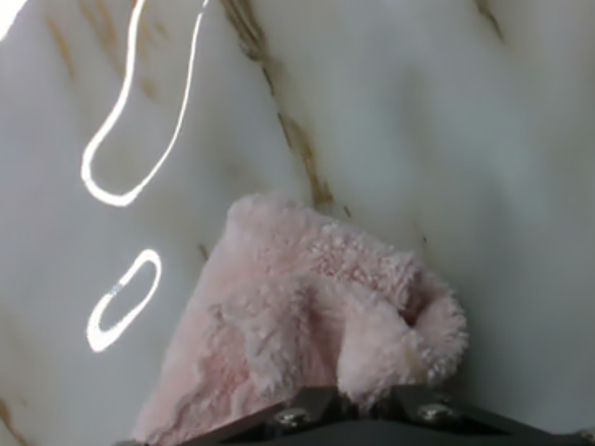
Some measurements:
1. Checking: how far is the spot at pixel <82, 354> from my camera right now (cm)? Digits only.
30.1
2. What's the camera depth reading for the cloth at <299, 312> (cm)? Digits only. Write 'NOT_FOUND' for anything that's not in the picture.
19.8
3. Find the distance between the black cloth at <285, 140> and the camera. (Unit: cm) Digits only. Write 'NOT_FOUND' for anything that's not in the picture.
NOT_FOUND
4. camera to the spot at pixel <233, 356> distance pls
(Unit: cm) Digits only.
19.5
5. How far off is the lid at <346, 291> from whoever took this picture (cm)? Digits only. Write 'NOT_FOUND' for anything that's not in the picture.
NOT_FOUND
